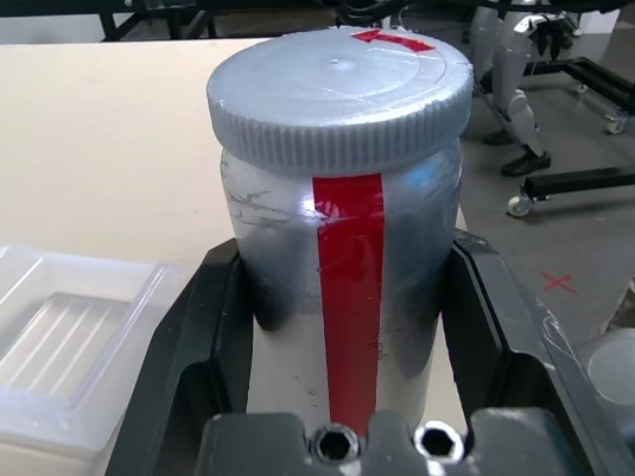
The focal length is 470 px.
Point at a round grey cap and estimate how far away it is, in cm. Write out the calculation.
Location: (345, 101)
Opposite edges: (209, 101), (470, 101)
Apparent size = 470 - 209 = 261 px
Physical size ≈ 4.6 cm
Distance from the camera = focal length × physical size / apparent size = 470 × 4.6 / 261 = 8.3 cm
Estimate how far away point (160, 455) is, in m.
0.066
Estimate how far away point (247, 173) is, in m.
0.085
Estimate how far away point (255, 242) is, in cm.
9.4
